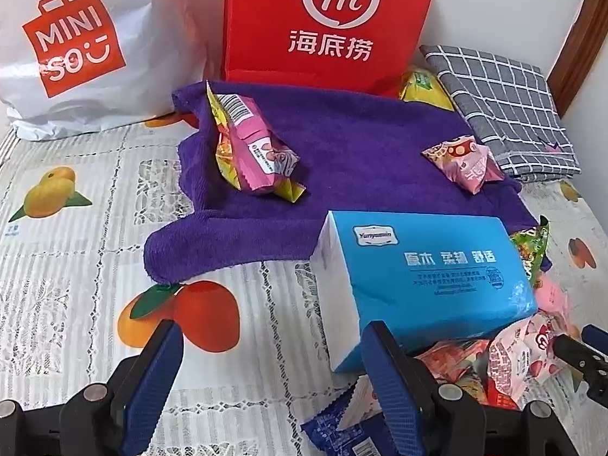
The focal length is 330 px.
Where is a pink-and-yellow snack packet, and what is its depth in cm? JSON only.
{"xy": [255, 151], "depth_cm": 22.2}
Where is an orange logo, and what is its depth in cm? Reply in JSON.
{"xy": [60, 21], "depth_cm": 20.8}
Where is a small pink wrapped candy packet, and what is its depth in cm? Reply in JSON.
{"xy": [466, 159], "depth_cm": 30.5}
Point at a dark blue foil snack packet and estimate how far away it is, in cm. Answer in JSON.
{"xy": [349, 453], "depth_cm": 15.5}
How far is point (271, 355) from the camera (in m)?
0.20
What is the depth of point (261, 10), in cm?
27.9
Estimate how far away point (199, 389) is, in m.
0.18
